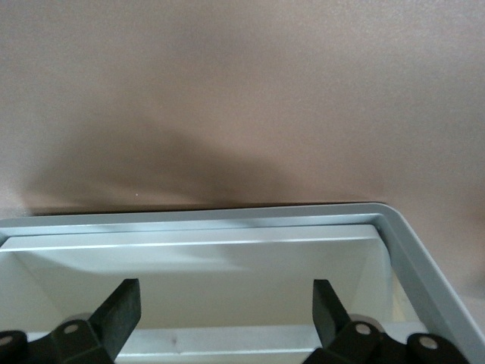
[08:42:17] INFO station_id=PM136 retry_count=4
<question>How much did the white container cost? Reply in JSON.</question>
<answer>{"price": null, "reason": "can't tell from a photo"}</answer>
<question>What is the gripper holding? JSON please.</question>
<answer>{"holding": null}</answer>
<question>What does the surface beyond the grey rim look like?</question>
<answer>Smooth, plain beige-brown</answer>
<question>Sideways adjustment for the spot at [393, 235]? No need to be exact.</question>
<answer>The off-center distance of the spot at [393, 235] from the gripper centerline is 10 centimetres right.</answer>
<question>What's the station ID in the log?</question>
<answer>The station ID is PM136.</answer>
